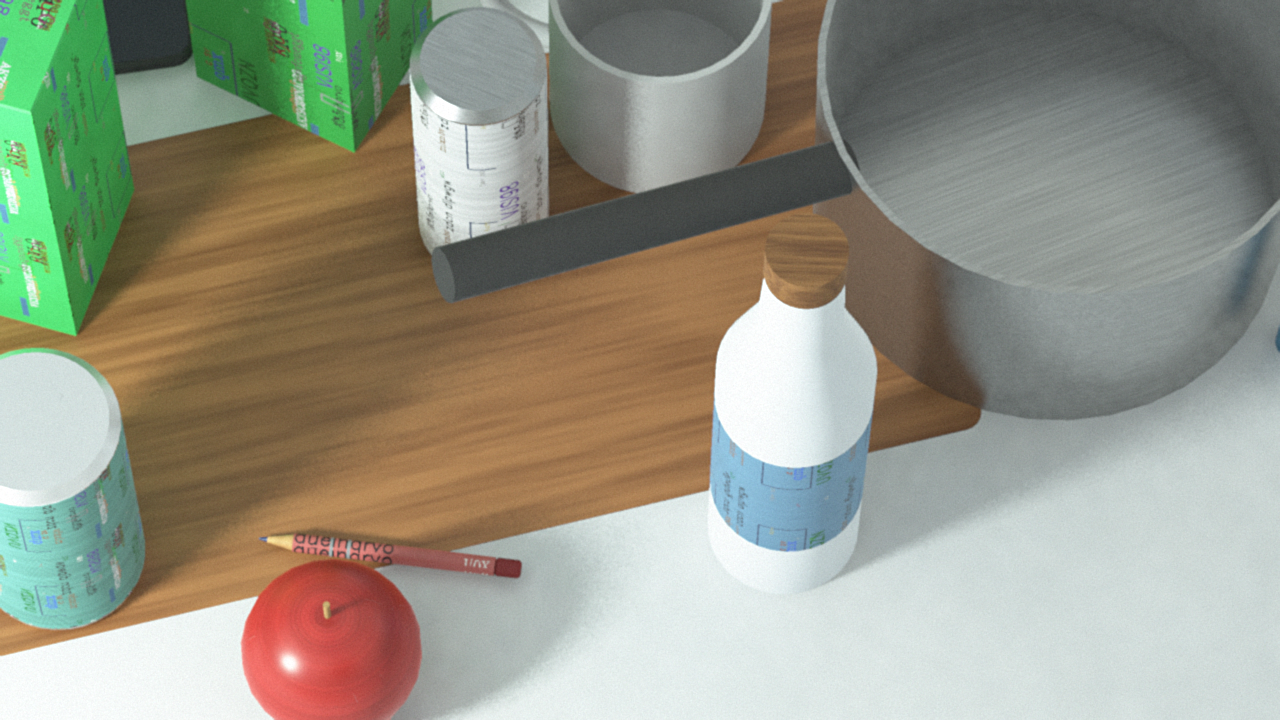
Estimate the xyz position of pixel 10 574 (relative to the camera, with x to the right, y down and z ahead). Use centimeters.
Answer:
(-24.2, 8.3, 185.4)

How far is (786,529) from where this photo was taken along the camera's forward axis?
1.85 m

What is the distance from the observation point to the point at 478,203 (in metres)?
1.91

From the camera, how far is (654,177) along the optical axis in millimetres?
1976

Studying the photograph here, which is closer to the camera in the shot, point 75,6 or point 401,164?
point 75,6

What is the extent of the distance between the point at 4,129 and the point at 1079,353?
0.43m

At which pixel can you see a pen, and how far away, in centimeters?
[398,555], 190.6 centimeters

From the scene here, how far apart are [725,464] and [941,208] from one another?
0.20 metres

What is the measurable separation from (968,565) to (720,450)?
13.8 cm

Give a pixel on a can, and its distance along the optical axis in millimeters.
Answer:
(64, 493), 1792 millimeters

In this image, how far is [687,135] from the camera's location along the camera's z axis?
6.394 feet

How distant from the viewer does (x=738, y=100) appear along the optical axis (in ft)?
6.39

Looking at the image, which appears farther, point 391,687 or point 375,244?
point 375,244

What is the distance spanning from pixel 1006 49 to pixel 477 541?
0.31 m

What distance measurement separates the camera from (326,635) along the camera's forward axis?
5.999ft

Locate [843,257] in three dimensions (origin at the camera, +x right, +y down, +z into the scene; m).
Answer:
(0.072, -0.036, 1.715)

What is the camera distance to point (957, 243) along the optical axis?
77.79 inches

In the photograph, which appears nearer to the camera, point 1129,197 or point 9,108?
point 9,108

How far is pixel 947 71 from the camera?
6.605ft
